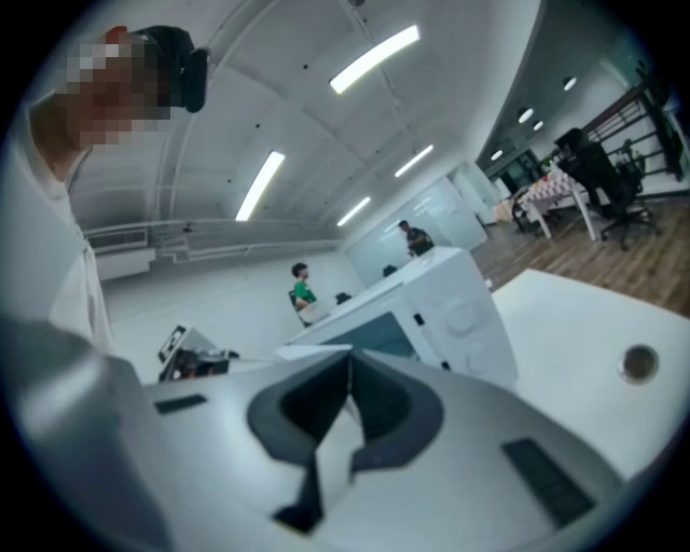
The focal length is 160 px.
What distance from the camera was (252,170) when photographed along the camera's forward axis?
241.5 centimetres

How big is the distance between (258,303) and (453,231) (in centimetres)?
551.6

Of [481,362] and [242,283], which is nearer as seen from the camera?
[481,362]

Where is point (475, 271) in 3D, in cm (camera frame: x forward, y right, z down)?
(17.1, 15.6, 0.0)

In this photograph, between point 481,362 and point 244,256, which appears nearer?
point 481,362

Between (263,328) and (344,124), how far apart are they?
4369 mm

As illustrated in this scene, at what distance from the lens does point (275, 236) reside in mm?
3914

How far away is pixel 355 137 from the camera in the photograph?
308.7 centimetres

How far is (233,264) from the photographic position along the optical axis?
3015 mm

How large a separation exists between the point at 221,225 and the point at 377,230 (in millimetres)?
4449

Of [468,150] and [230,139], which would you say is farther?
[468,150]

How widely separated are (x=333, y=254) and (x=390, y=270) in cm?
206.9

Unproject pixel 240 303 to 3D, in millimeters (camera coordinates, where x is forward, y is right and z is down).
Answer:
(2765, -2106, 629)

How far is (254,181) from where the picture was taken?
1756 millimetres

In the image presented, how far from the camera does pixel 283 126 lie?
2000mm

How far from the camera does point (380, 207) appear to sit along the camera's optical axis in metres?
5.190

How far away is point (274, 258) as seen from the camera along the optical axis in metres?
3.884
